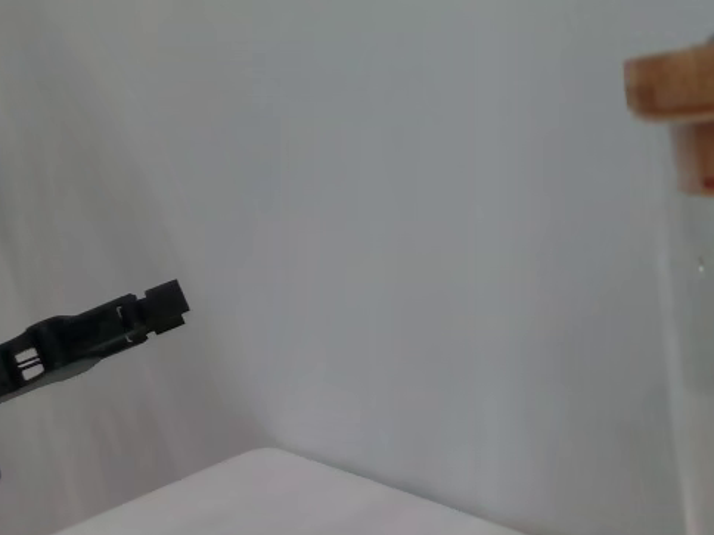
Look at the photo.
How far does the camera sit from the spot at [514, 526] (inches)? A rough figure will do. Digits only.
26

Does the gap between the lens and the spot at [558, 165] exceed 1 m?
no

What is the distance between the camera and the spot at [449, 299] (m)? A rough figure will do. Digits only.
0.66

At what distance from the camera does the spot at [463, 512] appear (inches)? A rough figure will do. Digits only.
28

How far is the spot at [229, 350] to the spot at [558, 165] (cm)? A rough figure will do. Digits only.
44

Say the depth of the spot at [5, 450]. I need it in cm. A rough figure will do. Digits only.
140

